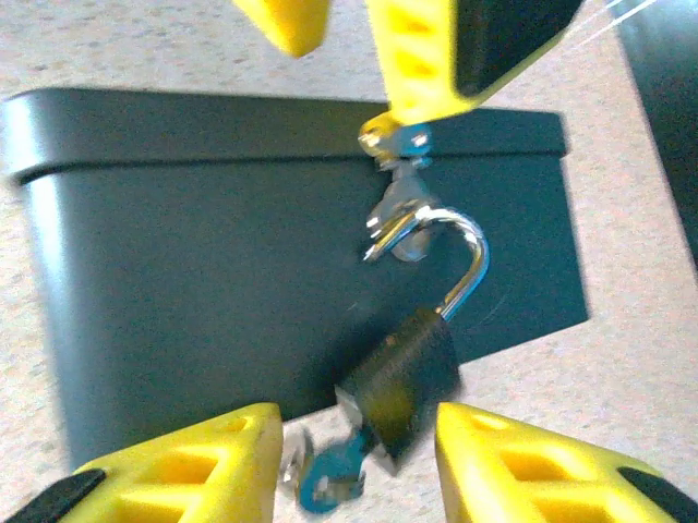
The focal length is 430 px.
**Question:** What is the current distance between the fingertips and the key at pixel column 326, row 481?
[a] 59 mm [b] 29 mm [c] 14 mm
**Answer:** c

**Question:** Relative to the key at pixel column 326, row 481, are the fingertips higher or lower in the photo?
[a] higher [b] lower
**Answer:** a

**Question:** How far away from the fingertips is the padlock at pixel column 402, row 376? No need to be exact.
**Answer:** 14 mm.

